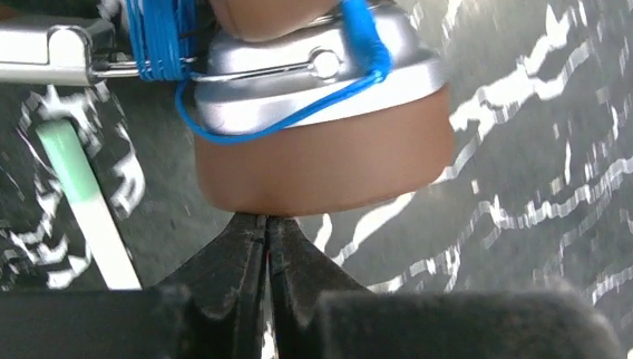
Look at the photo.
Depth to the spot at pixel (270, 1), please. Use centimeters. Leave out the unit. 9.7
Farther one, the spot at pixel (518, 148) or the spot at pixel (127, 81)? spot at pixel (518, 148)
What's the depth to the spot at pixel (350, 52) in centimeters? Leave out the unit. 10.8
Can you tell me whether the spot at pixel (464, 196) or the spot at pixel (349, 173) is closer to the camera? spot at pixel (349, 173)
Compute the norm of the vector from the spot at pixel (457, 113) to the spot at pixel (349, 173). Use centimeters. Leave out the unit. 9.9
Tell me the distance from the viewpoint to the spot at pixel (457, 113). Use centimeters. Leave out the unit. 19.6
